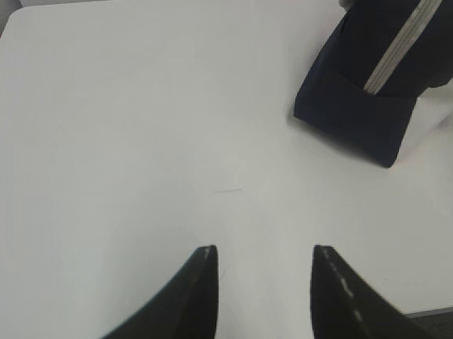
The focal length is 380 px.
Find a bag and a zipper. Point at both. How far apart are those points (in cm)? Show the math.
Bag: at (403, 57), depth ≈ 33.2 cm
Zipper: at (375, 79), depth ≈ 35.2 cm
Gap across the image ≈ 2.2 cm
Depth gap = 35.2 - 33.2 = 2.0 cm
Straight-line distance = √(gap across the image² + depth gap²) = √(2.2² + 2.0²) = 3.0 cm
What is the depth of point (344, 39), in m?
0.356
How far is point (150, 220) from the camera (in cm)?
40.2
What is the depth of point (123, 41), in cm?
59.0
